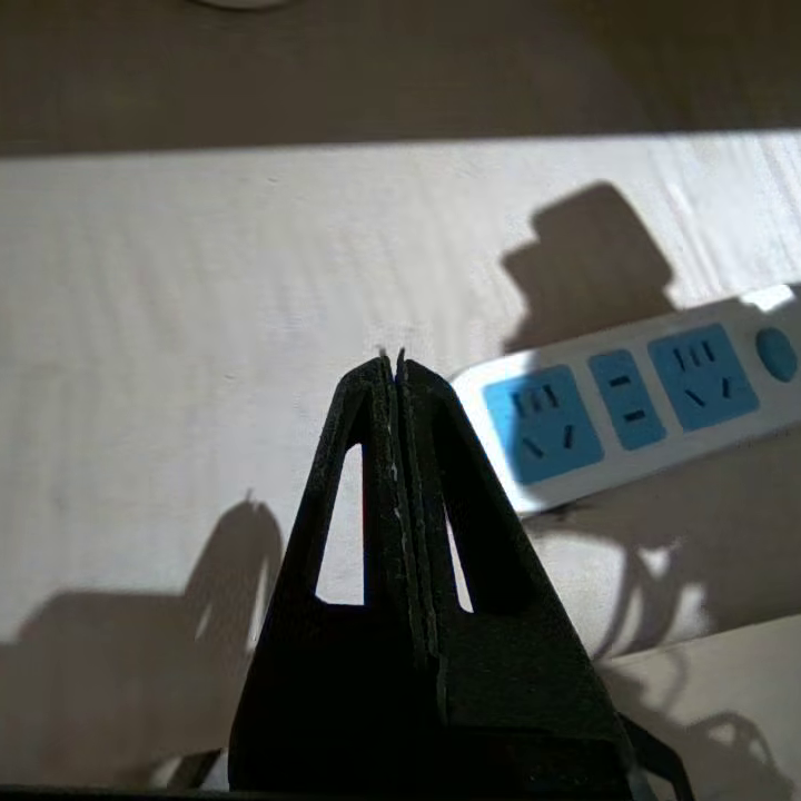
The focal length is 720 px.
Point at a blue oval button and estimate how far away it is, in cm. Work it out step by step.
Position in the image: (774, 346)
Opposite edges: (764, 328), (789, 380)
Apparent span = √((789 - 764)² + (380 - 328)²) = 58 px
Physical span ≈ 2.1 cm
Depth = focal length × physical span / apparent span = 720 × 2.1 / 58 = 26.1 cm
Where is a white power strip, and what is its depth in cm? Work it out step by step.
Position in the image: (611, 404)
Opposite edges: (639, 322), (685, 460)
Apparent span = √((685 - 639)² + (460 - 322)²) = 145 px
Physical span ≈ 5.1 cm
Depth = focal length × physical span / apparent span = 720 × 5.1 / 145 = 25.3 cm
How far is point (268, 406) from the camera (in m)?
0.250
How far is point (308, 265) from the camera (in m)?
0.271
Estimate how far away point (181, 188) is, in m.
0.271
